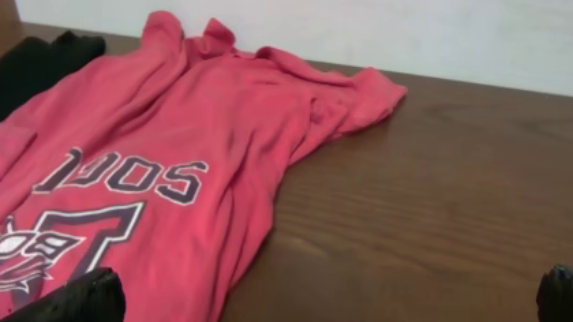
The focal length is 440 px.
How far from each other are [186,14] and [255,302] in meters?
0.45

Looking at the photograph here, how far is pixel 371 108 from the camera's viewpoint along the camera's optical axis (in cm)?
47.4

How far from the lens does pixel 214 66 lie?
0.52 meters

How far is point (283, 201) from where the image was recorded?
1.201ft

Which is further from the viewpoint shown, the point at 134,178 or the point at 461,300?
the point at 134,178

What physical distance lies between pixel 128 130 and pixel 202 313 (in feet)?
0.66

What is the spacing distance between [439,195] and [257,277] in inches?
6.99

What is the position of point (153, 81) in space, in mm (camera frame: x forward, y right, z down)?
(469, -136, -83)

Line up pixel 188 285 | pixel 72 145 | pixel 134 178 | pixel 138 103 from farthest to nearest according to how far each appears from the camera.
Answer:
pixel 138 103, pixel 72 145, pixel 134 178, pixel 188 285

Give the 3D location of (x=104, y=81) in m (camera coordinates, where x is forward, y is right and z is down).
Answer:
(0.461, -0.181, -0.081)

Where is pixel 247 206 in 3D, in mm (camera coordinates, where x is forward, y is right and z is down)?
(338, -28, 33)

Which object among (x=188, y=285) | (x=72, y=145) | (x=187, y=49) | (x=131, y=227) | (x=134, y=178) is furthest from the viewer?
(x=187, y=49)

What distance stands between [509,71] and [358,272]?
40.9 centimetres

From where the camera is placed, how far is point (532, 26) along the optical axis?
525mm

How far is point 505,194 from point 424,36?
26.5cm

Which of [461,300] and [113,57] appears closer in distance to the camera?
[461,300]

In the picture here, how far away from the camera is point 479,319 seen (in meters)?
0.28

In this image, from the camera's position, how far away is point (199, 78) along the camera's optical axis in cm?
49.2

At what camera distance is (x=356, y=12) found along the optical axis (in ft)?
1.85

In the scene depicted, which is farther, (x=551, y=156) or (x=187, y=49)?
(x=187, y=49)

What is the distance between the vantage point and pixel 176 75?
0.49m

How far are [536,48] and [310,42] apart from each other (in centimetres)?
30.1

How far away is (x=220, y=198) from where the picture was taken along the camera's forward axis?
326 millimetres
